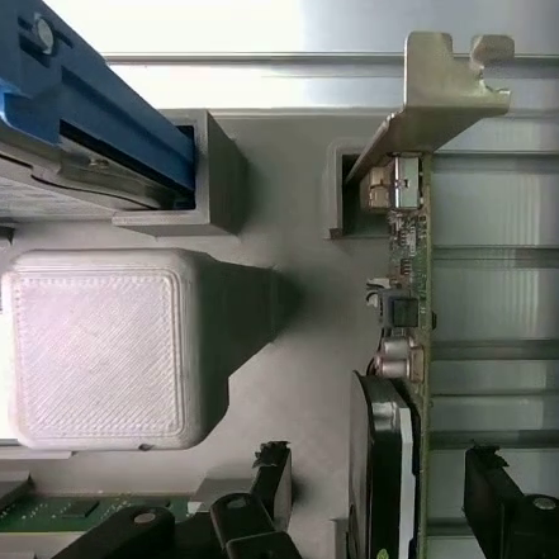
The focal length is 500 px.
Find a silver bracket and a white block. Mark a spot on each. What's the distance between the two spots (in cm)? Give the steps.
Silver bracket: at (435, 102), depth ≈ 8.6 cm
White block: at (104, 349), depth ≈ 6.7 cm
Gap across the image ≈ 6.3 cm
Depth gap = 8.6 − 6.7 = 1.9 cm
Straight-line distance = √(gap across the image² + depth gap²) = √(6.3² + 1.9²) = 6.6 cm
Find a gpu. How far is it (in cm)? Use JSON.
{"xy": [402, 317], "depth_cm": 13.8}
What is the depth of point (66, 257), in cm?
6.8
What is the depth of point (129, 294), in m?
0.07
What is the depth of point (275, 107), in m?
0.21
